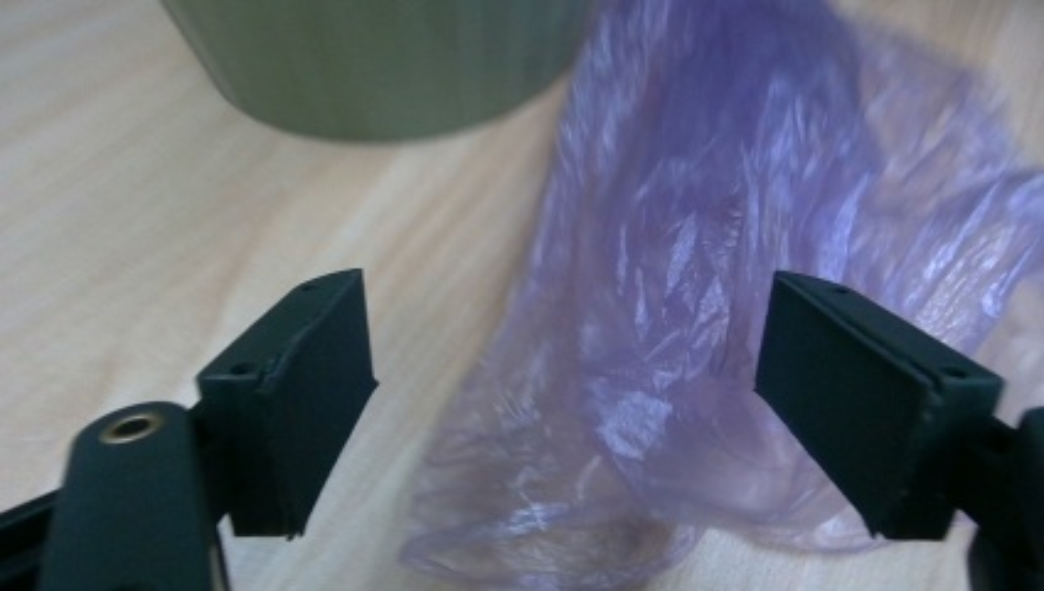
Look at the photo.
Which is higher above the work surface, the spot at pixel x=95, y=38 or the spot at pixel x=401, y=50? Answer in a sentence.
Of the spot at pixel x=95, y=38 and the spot at pixel x=401, y=50, the spot at pixel x=401, y=50 is higher.
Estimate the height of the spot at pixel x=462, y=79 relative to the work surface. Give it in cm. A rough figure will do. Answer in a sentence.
Relative to the work surface, the height of the spot at pixel x=462, y=79 is 2 centimetres.
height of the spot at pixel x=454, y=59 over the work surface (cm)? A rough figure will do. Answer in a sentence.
The spot at pixel x=454, y=59 is 3 centimetres above the work surface.
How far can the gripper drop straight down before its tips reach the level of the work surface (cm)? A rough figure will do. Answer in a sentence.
To bring its tips level with the work surface, the hand must descend 3 centimetres.
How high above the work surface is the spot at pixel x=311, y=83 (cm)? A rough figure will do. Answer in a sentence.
Measured up from the work surface, the spot at pixel x=311, y=83 is at 2 centimetres.
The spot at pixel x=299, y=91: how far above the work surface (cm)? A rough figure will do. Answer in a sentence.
Measured up from the work surface, the spot at pixel x=299, y=91 is at 2 centimetres.
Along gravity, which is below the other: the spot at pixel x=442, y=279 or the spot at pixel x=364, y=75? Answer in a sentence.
Of the spot at pixel x=442, y=279 and the spot at pixel x=364, y=75, the spot at pixel x=442, y=279 is lower.
